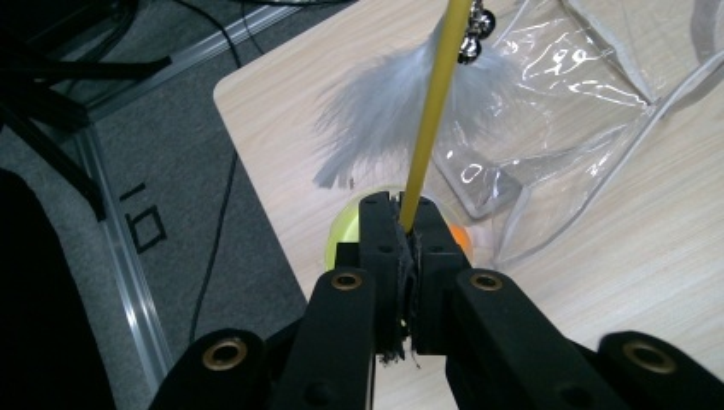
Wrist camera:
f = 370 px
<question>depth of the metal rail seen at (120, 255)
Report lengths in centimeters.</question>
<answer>Around 116.5cm.</answer>
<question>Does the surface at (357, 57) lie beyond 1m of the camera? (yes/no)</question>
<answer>No.</answer>
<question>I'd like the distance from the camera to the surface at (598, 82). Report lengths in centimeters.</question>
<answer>Around 43.0cm.</answer>
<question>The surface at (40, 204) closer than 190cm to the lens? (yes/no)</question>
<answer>Yes.</answer>
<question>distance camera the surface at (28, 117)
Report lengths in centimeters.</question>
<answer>Around 111.1cm.</answer>
